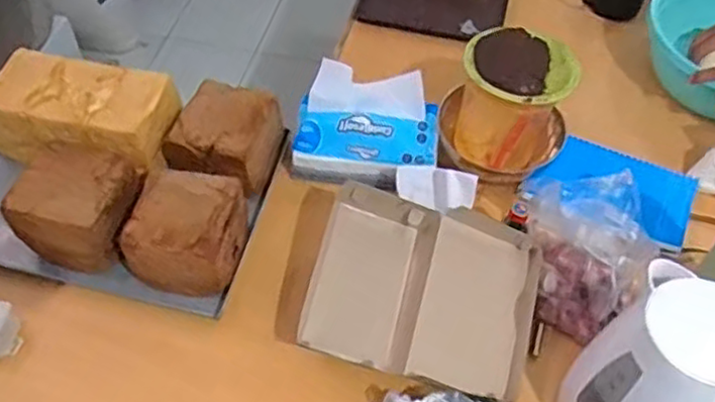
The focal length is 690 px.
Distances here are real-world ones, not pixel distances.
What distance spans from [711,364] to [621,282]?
0.759ft

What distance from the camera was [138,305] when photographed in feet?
2.74

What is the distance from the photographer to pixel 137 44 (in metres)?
2.12

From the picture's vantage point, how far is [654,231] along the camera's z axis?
86.8cm

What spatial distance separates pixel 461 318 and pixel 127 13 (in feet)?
5.53

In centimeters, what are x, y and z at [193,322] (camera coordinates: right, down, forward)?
(-19.5, 14.4, 82.1)

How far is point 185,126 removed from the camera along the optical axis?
33.95 inches

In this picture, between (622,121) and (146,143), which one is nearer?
(146,143)

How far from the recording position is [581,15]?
111.2 cm

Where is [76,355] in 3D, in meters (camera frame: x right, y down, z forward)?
(-0.320, 0.175, 0.789)

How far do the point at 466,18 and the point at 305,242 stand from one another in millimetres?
501

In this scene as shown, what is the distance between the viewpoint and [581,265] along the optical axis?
2.638 feet

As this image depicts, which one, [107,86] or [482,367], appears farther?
[107,86]

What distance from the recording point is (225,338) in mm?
815

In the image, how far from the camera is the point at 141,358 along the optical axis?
0.80 m

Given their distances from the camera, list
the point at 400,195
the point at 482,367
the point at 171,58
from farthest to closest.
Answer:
the point at 171,58 > the point at 400,195 > the point at 482,367

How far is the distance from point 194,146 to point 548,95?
1.420ft

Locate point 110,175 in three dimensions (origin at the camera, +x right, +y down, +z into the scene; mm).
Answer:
(-290, -30, 815)

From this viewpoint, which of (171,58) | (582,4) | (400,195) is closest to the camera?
(400,195)

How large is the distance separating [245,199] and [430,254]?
9.39 inches

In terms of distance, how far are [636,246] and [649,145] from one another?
0.22m

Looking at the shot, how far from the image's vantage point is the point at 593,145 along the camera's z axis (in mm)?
921
